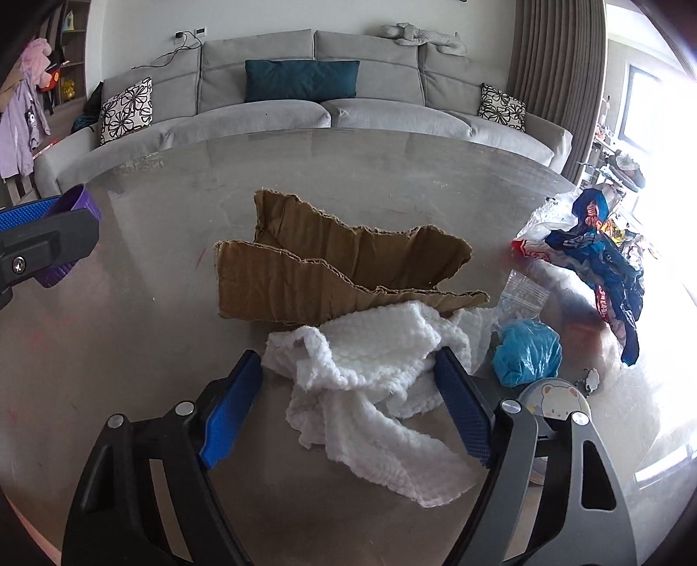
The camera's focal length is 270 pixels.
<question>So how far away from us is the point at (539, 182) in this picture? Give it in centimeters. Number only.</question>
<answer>40.8</answer>
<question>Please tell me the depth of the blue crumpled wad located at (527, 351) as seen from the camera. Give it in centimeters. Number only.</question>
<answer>10.8</answer>
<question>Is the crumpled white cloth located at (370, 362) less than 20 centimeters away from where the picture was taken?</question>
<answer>Yes.</answer>
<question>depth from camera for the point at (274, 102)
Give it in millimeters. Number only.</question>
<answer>1020</answer>
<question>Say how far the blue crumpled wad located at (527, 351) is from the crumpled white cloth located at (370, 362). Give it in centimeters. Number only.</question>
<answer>8.4</answer>
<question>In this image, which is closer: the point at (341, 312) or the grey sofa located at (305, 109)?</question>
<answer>point at (341, 312)</answer>
